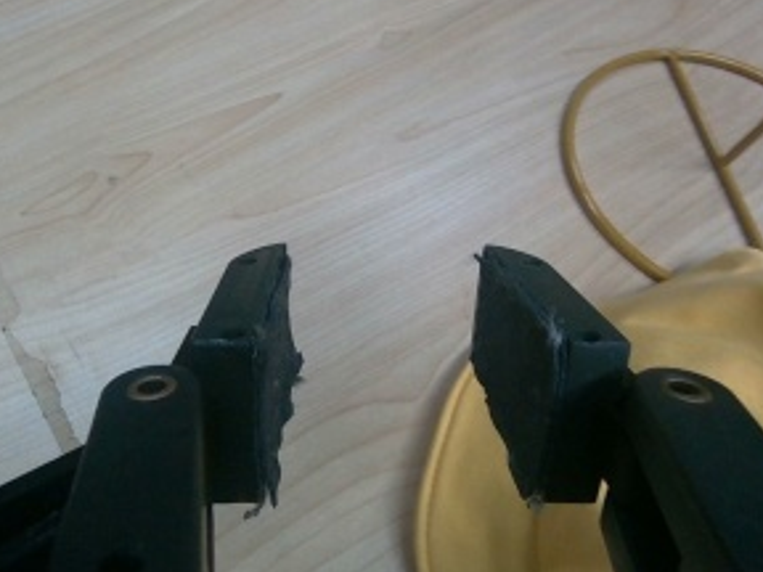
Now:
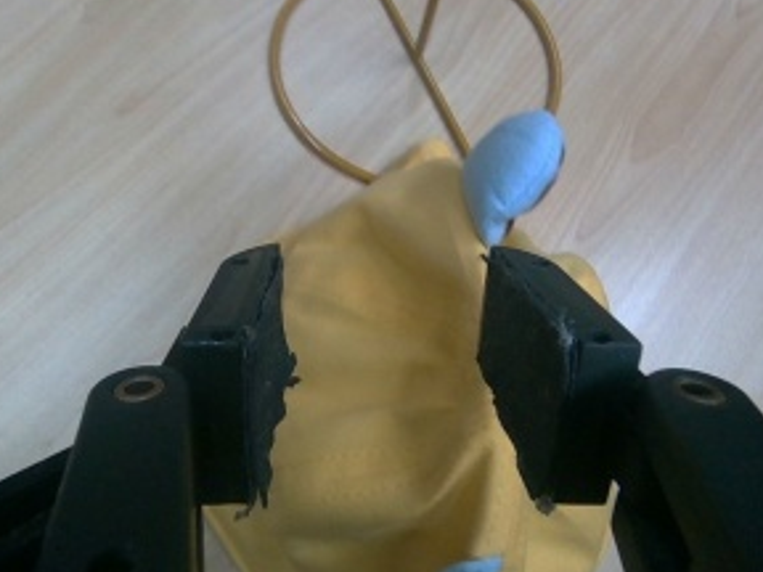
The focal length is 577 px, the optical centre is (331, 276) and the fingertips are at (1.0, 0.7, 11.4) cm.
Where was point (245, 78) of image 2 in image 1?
[533, 139]
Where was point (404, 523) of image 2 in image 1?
out of view
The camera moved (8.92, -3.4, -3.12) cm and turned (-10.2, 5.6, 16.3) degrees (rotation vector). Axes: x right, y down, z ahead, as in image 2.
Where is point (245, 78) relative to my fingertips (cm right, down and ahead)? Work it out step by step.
Match in image 1: (533, 139)
Lens distortion: small
Corrected for the turn = (533, 139) rotated by (10.2, -5.6, -16.3) degrees = (421, -16)
Parallax in x = 421 - 245 = 176 px
Pixels from centre = 421 - 331 = 90 px
Depth = (focal length * move right - pixels from centre * move ahead) / parallax = (577 * 8.92 - 90 * (-3.12)) / 176 = (5146.84 - (-280.8)) / 176 = 5427.64 / 176 = 30.8 cm
Right of the camera = (x - centre x) * depth / focal length = (245 - 331) * 30.8 / 577 = -4.6 cm
Down from the camera = (y - centre y) * depth / focal length = (78 - 276) * 30.8 / 577 = -10.6 cm
From the fingertips = (right, down, depth) - fingertips = (-4.6, -10.6, 30.8) - (1.0, 0.7, 11.4) = (-5.6, -11.3, 19.4) cm
Between the fingers? no
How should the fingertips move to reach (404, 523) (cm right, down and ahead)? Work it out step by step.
Match in image 1: out of view, so can't triangulate
Depth by eye: about 14.3 cm
Right of the camera = (x - centre x) * depth / focal length = (404 - 331) * 14.3 / 577 = 1.8 cm
Down from the camera = (y - centre y) * depth / focal length = (523 - 276) * 14.3 / 577 = 6.1 cm
From the fingertips = (right, down, depth) - fingertips = (1.8, 6.1, 14.3) - (1.0, 0.7, 11.4) = (0.8, 5.4, 2.9) cm
Between the fingers? no
